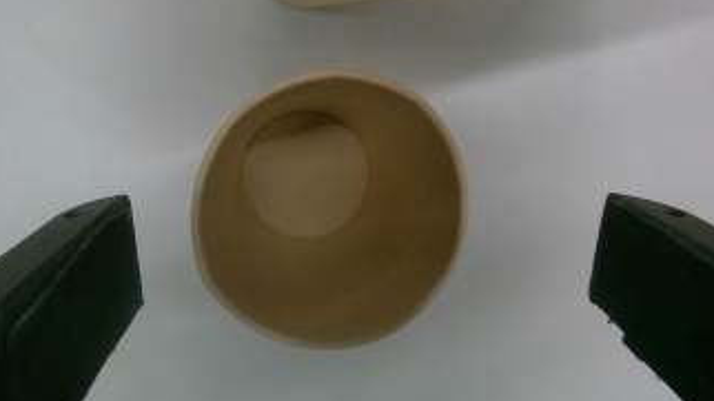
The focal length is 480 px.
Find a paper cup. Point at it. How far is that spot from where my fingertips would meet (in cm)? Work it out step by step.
Where the fingertips would meet: pixel (358, 213), depth ≈ 11.4 cm
Paper cup: pixel (329, 209), depth ≈ 20.3 cm
Ahead = object depth - fingertip depth = 20.3 - 11.4 = 8.9 cm
Right of the fingertips ≈ -0.5 cm
Down from the fingertips ≈ 0.4 cm
Total distance = sqrt(ahead^2 + right^2 + down^2) = sqrt(8.9^2 + (-0.5)^2 + 0.4^2) = 8.9 cm
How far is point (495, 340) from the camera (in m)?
0.230
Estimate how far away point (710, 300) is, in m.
0.070
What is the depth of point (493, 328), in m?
0.229
